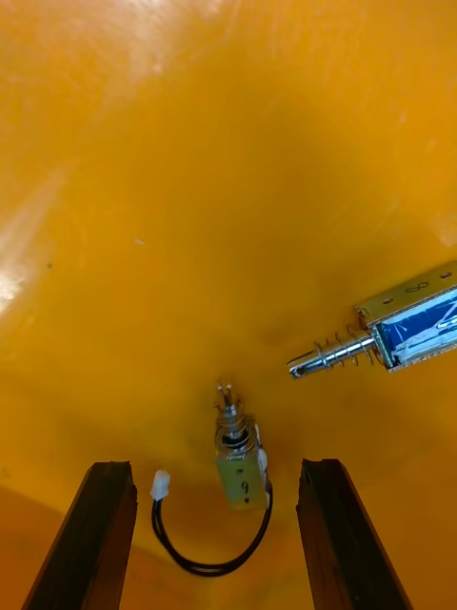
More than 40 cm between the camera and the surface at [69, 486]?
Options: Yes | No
No
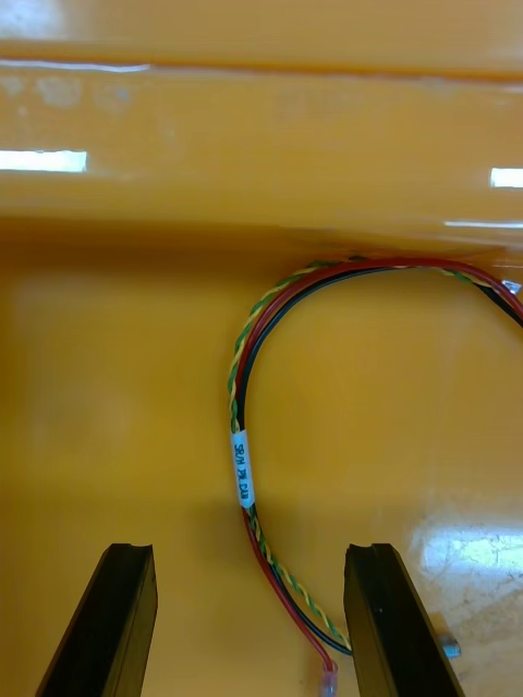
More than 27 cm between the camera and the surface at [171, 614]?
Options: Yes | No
No
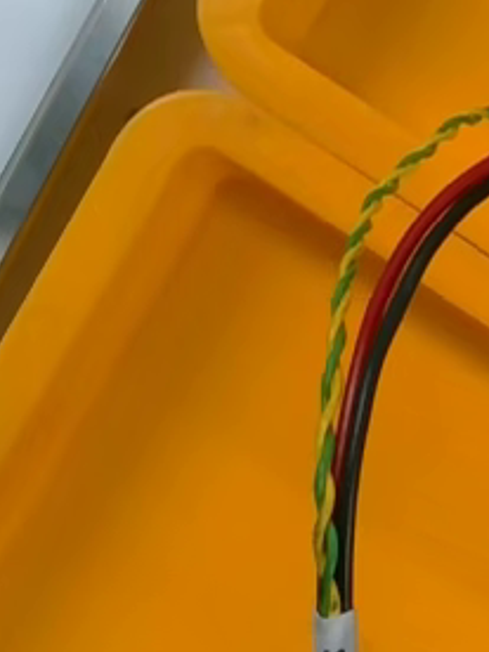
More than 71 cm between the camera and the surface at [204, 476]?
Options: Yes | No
No
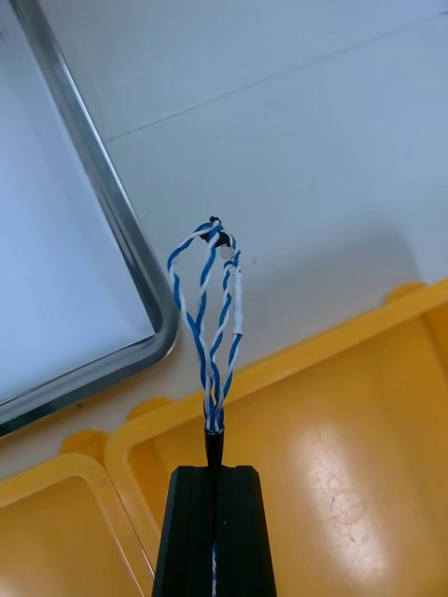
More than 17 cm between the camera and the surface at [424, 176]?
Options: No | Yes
Yes
